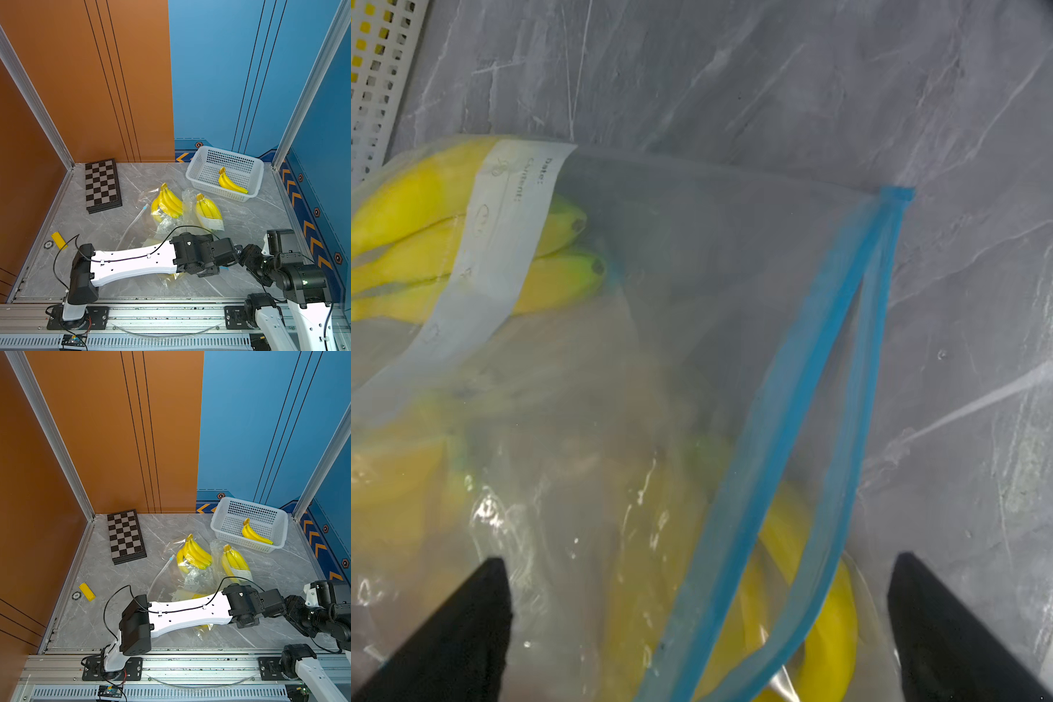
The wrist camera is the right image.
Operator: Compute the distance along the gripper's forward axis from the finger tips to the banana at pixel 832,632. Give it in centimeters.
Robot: About 7.1 centimeters, forward only.
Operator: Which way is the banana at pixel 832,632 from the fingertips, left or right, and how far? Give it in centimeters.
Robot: It comes to 5.8 centimeters to the right.
